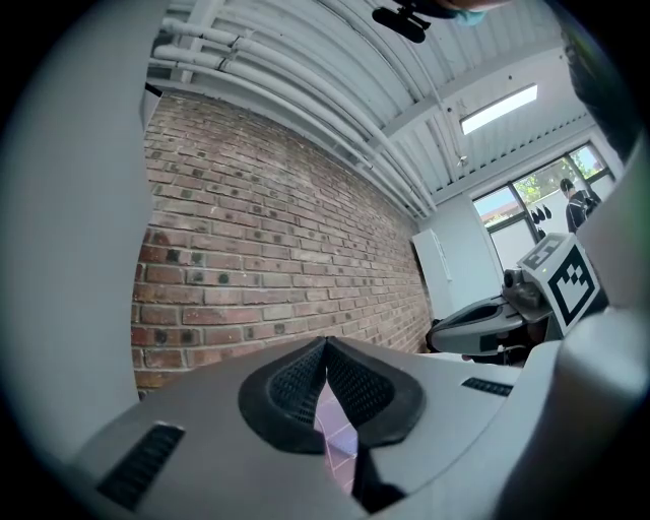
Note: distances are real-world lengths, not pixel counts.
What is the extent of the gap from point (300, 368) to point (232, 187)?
0.701 metres

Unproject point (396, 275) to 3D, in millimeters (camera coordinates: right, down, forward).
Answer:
(633, 126, 1266)

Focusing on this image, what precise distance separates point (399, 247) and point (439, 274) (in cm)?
62.7

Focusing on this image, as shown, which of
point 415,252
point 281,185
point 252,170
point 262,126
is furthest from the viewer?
point 415,252

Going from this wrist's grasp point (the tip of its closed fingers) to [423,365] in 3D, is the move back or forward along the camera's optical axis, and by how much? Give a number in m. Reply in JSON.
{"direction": "back", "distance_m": 0.054}

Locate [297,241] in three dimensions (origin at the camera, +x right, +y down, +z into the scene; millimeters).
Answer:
(-123, -91, 680)

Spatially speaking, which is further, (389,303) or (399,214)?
(399,214)

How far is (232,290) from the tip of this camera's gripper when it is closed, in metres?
0.450

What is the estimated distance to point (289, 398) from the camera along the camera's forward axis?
2.40 inches

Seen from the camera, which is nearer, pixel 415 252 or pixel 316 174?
pixel 316 174

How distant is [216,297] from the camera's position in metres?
0.405

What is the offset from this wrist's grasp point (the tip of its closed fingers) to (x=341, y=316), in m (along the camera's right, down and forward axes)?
(0.075, 0.211, 0.596)

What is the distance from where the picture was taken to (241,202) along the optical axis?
0.554 meters

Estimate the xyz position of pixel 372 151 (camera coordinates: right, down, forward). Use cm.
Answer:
(46.5, -106.8, 126.9)

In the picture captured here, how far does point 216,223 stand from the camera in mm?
467

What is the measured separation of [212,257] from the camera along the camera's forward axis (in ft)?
1.409

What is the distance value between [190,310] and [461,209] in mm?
3578

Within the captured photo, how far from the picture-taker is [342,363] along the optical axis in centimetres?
8.0

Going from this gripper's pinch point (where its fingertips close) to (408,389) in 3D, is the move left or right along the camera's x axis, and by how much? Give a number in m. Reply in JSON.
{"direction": "right", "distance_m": 0.024}

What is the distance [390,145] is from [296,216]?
1.278 m

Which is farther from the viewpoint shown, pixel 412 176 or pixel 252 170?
pixel 412 176

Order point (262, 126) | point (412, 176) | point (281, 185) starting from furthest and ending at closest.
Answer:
point (412, 176) → point (262, 126) → point (281, 185)

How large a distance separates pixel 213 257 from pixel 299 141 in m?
1.090

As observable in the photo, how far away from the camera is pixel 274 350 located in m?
0.082

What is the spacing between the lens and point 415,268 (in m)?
1.729

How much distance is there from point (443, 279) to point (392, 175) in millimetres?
1365

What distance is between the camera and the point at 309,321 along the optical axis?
0.586 meters
